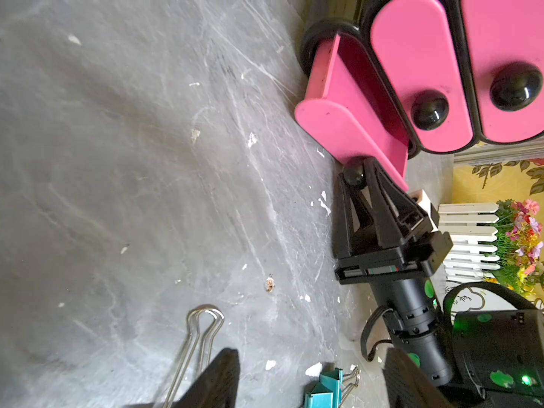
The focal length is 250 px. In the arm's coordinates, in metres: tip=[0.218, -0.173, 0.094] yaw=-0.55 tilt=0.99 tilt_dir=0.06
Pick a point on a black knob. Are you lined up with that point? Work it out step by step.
Black knob: at (516, 85)
Where the gripper would land if it went straight down: (307, 362)
Offset right in the image: about 0.153 m
Offset up in the image: about 0.139 m
Image right, in the arm's axes = (cos(yaw), sin(yaw)) = (cos(-0.55), sin(-0.55)) = (0.853, -0.523)
Image up, in the arm's axes = (-sin(yaw), cos(yaw)) = (0.523, 0.853)
Move = offset right * image right + offset up * image up = 0.153 * (0.853, -0.523) + 0.139 * (0.523, 0.853) = (0.203, 0.039) m
Target = tip + move = (0.218, -0.173) + (0.203, 0.039) = (0.421, -0.134) m
Length of the move = sqrt(0.203^2 + 0.039^2) = 0.207 m
Lined up (within 0.02 m)? 0.207 >= 0.02, so no
